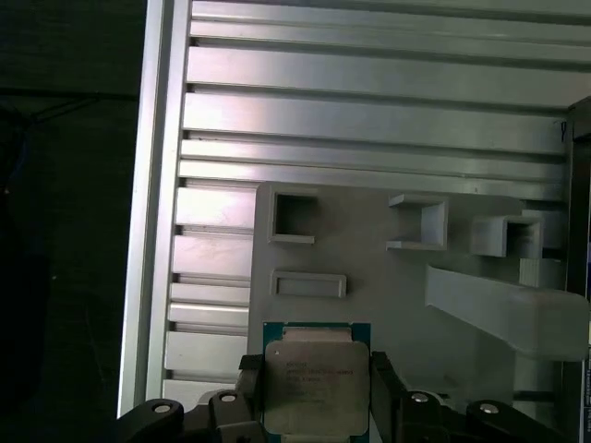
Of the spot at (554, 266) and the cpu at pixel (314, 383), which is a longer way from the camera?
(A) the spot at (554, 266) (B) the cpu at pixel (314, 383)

A

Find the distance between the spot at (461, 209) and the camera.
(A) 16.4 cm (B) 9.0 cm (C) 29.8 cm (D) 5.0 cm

C

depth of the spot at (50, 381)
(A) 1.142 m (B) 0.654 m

A

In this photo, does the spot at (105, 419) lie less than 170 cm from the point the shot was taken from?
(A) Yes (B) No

A

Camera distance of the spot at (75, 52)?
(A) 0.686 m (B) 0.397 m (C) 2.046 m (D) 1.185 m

D

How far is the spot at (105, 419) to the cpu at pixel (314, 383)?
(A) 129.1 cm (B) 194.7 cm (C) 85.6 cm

A

